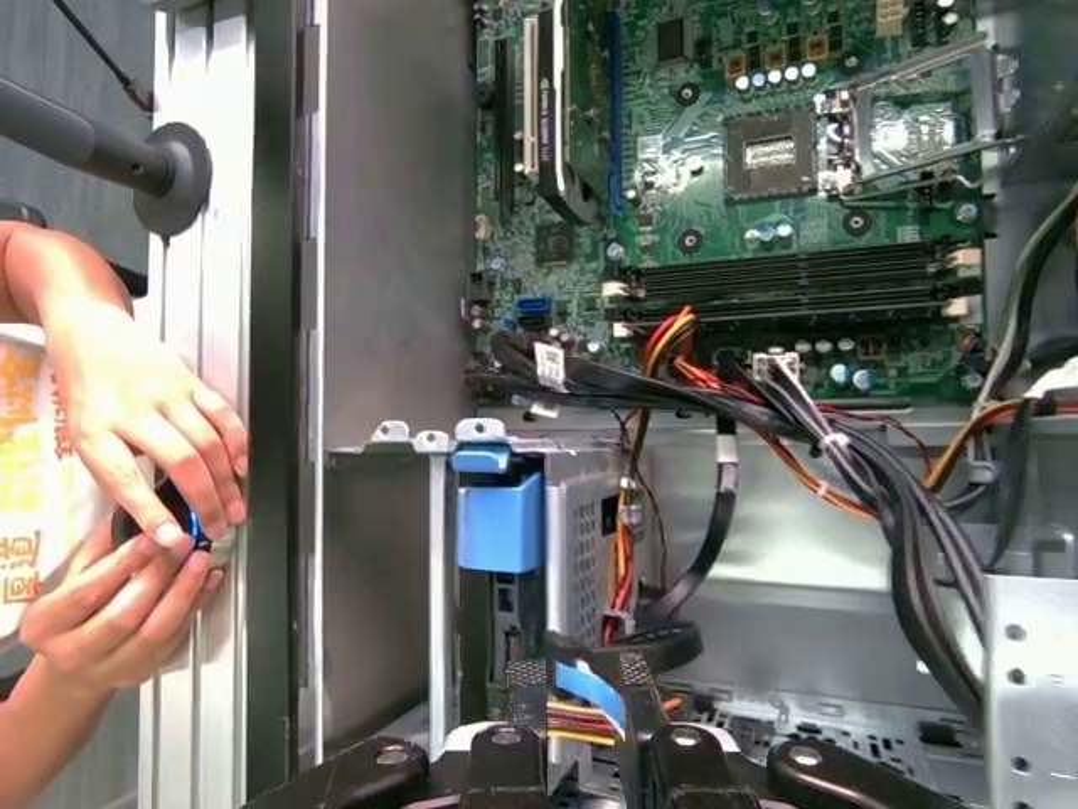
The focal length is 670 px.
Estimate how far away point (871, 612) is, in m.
0.31
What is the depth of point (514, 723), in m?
0.12
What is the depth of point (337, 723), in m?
0.25
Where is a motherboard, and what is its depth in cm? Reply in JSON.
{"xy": [762, 164], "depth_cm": 31.7}
